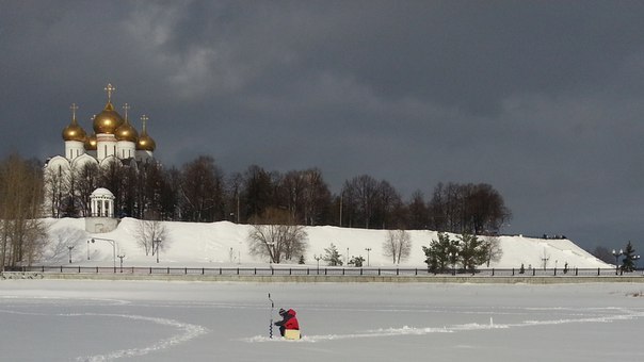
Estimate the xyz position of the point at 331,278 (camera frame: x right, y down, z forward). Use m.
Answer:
(0.60, 6.43, 55.50)

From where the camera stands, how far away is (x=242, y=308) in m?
35.6

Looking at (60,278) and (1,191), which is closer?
(60,278)

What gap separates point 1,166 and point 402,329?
52764mm

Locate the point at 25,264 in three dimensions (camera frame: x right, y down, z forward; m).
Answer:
(-22.64, 6.38, 64.19)

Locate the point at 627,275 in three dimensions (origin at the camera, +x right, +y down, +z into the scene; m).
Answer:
(22.05, 6.81, 60.78)

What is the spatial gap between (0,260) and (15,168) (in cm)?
930

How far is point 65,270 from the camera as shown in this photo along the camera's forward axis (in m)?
61.3

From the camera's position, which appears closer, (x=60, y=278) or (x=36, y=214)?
(x=60, y=278)

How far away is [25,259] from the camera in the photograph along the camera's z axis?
64.0m

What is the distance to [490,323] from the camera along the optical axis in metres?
28.0

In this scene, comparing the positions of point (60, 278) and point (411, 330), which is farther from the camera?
point (60, 278)

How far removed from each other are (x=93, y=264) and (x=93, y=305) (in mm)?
33222

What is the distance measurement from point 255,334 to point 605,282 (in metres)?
38.3

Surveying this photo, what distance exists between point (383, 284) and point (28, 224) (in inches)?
1121

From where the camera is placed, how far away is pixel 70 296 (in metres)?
44.0

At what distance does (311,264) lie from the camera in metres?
78.5

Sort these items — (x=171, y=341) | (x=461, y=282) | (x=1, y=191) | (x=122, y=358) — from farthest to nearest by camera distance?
1. (x=1, y=191)
2. (x=461, y=282)
3. (x=171, y=341)
4. (x=122, y=358)

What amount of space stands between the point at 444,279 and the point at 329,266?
66.6 ft

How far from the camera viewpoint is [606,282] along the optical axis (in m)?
56.5

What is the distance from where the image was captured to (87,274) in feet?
183

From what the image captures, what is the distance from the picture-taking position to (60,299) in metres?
41.3

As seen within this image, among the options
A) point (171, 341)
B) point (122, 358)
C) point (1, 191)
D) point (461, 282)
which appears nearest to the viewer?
point (122, 358)
